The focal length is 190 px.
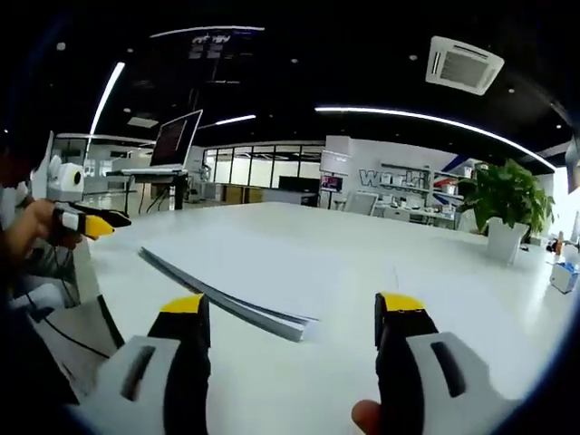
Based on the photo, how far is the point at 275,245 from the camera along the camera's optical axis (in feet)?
1.22

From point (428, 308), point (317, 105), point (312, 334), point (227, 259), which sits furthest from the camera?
point (317, 105)

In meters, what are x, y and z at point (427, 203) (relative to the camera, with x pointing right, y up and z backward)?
(3.601, 0.299, -4.101)

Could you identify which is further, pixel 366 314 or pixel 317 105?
pixel 317 105

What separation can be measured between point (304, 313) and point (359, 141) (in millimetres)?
5618

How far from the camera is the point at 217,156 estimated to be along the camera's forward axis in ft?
18.54

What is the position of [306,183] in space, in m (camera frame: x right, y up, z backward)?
(0.488, 0.946, -5.713)

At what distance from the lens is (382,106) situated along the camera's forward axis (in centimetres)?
296.9

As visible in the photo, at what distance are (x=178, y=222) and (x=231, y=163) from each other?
18.576ft

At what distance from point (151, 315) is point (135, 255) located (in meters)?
0.16

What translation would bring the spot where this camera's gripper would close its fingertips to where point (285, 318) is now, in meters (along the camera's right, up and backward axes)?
(-0.015, -0.032, -0.017)

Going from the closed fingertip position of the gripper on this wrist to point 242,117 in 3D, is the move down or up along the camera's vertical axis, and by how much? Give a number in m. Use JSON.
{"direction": "up", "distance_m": 2.574}

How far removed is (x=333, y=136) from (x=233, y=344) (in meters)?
5.79

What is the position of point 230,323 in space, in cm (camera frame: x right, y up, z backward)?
(-5.4, -9.8, -14.7)

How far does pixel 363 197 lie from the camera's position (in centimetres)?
209.5

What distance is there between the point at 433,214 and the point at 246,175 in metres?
5.09

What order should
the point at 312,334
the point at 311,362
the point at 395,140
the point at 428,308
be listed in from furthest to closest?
the point at 395,140 → the point at 428,308 → the point at 312,334 → the point at 311,362

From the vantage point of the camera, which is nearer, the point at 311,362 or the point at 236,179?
the point at 311,362

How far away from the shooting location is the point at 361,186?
5.11 metres

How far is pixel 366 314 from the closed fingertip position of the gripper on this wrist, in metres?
0.10

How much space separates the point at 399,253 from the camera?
396 mm

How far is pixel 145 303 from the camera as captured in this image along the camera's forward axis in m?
0.14

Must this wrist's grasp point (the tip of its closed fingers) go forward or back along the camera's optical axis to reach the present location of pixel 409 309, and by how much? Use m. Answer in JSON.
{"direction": "back", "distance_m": 0.054}

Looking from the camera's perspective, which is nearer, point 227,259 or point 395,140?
point 227,259

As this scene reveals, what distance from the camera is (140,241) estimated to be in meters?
0.29

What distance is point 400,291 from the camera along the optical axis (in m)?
0.22

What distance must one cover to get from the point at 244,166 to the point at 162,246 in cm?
577.8
